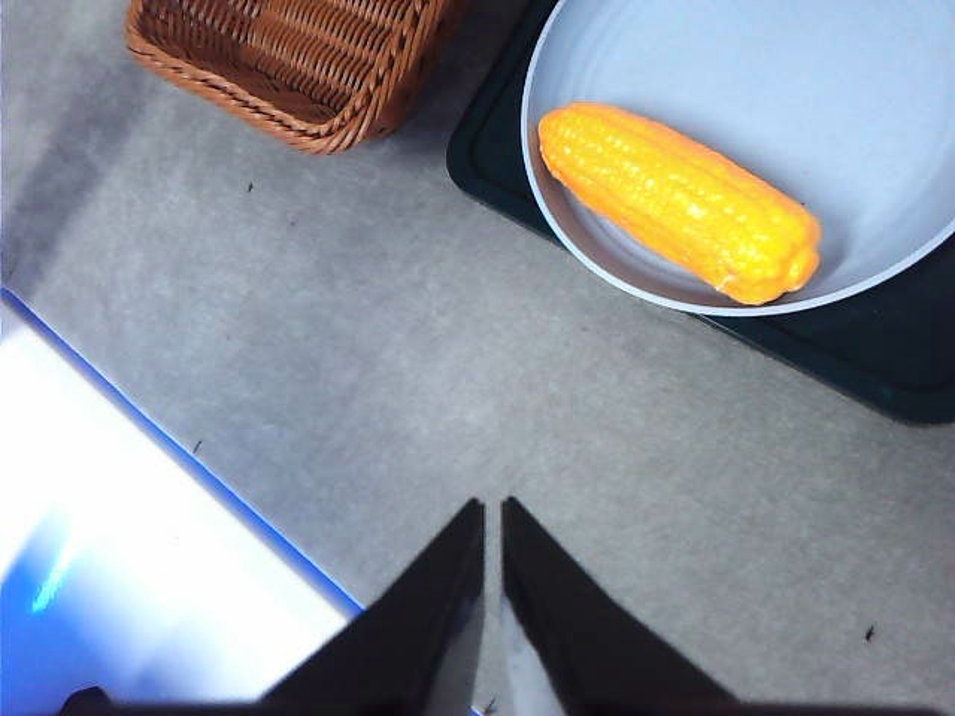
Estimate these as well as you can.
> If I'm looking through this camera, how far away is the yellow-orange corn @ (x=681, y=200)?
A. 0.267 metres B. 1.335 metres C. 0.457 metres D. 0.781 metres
A
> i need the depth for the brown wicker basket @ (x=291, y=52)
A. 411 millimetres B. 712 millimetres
A
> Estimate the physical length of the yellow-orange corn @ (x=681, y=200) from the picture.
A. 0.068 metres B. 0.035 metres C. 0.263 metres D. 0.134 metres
D
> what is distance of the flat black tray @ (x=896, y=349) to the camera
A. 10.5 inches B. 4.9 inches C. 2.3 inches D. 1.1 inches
A
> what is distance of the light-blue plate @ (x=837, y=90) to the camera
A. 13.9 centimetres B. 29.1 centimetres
B
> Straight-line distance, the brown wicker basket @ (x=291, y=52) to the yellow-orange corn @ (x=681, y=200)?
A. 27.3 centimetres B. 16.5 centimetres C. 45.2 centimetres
A
